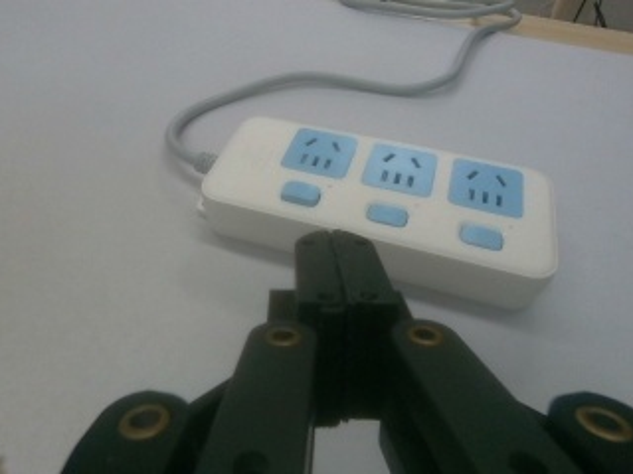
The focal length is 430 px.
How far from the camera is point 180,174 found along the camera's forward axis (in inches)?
10.04

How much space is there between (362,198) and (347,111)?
116mm

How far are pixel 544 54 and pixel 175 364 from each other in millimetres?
363

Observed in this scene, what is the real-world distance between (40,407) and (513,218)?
0.721 ft

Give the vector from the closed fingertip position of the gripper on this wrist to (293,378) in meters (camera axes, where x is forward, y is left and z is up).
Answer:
(-0.051, 0.006, -0.014)

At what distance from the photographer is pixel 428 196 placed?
20.8 centimetres

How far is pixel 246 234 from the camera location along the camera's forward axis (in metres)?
0.216

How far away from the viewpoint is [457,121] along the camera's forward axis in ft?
0.973

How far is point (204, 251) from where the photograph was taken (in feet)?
0.722

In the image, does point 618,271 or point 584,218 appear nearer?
point 618,271

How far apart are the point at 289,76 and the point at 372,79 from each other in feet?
0.205

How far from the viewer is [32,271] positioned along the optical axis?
0.208 metres

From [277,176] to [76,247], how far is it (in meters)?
0.113

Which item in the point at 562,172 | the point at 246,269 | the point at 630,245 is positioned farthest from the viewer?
the point at 562,172

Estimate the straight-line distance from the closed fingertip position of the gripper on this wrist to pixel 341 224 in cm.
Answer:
8.5

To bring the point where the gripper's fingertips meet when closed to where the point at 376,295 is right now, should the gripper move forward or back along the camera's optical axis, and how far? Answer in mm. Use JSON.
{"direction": "back", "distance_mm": 28}

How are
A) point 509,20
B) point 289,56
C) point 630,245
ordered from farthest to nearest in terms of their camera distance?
point 509,20 > point 289,56 > point 630,245

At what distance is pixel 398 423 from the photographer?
0.233 ft

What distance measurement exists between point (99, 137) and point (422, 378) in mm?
277

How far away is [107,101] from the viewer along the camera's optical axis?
29.8cm

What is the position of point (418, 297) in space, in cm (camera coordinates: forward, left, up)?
(21.0, -4.9, -2.9)

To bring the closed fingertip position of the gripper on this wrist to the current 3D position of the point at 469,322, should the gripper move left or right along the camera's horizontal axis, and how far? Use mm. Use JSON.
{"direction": "right", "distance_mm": 68}

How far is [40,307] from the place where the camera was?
0.196 meters

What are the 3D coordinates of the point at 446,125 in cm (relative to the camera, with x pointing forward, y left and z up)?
(29.4, -8.7, 7.5)

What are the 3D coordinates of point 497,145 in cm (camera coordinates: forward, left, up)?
(28.3, -11.6, 5.9)

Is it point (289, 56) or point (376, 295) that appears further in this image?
point (289, 56)

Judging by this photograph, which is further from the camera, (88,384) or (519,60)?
(519,60)
